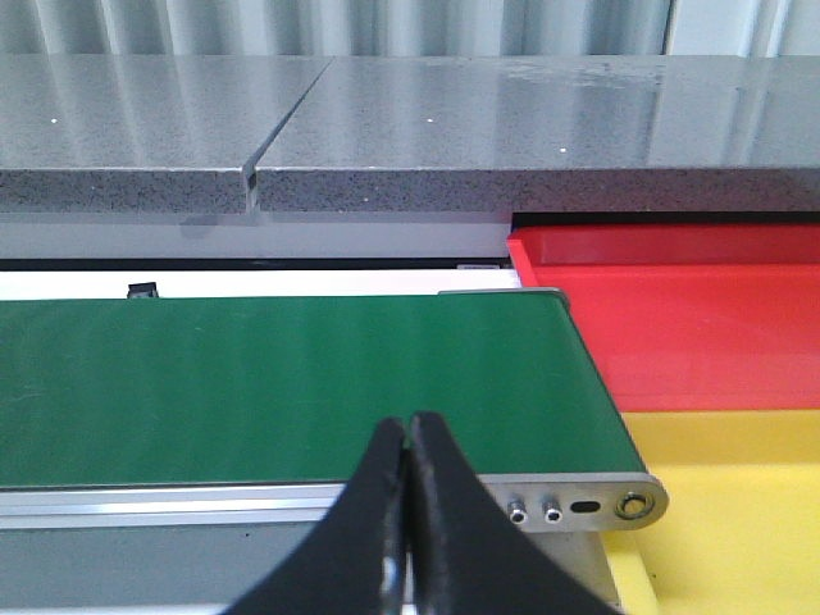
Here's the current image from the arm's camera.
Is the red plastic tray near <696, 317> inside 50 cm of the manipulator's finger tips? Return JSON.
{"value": true}

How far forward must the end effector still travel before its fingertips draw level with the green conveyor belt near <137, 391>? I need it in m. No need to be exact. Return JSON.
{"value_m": 0.17}

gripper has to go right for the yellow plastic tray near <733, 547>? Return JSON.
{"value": true}

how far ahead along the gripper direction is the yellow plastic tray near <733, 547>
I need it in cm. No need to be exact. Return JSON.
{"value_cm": 14}

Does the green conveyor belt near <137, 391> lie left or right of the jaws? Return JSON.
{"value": "left"}

